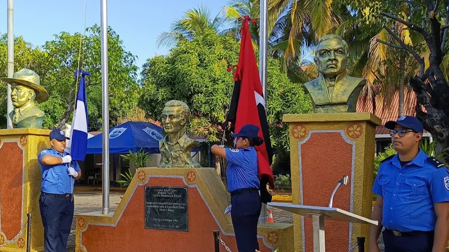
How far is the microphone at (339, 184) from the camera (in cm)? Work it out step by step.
Edge pixels: (348, 175), (328, 206)
Physical size parallel to the image plane ≈ 28.3 cm
Size in the image = √((348 − 328)² + (206 − 175)²) = 37 px
Focal length ≈ 460 px
Distance = focal length × physical size / size in the image = 460 × 28.3 / 37 = 351.8 cm
